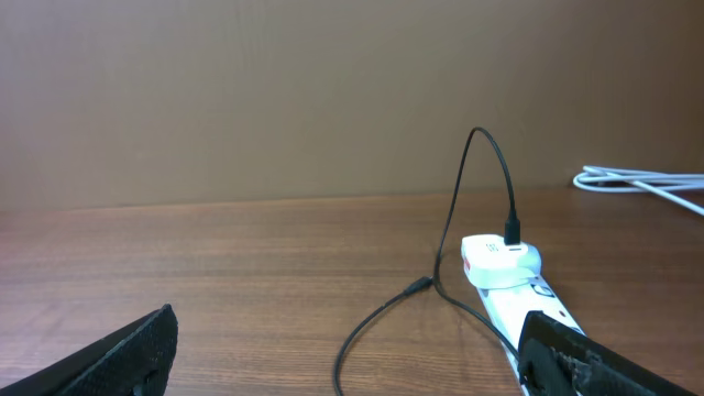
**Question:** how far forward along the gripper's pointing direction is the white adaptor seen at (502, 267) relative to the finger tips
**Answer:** 0.204 metres

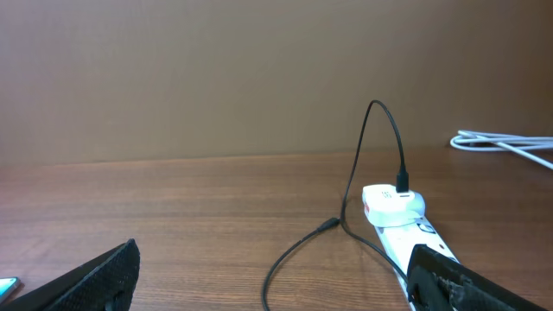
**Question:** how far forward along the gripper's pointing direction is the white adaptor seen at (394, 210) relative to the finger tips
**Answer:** 0.204 metres

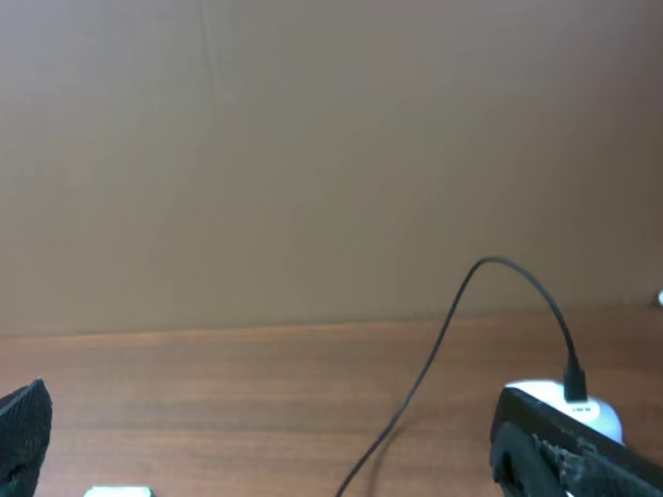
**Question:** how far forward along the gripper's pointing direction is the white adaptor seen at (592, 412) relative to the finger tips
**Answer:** 0.178 metres

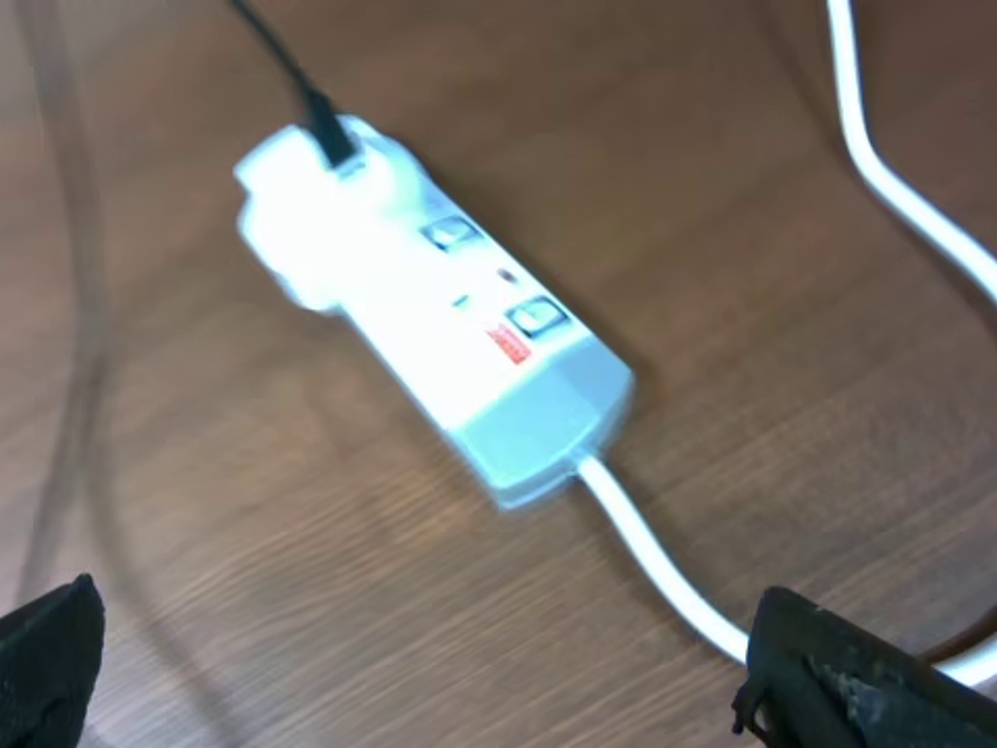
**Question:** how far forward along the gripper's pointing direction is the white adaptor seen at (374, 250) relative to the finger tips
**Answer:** 0.178 metres

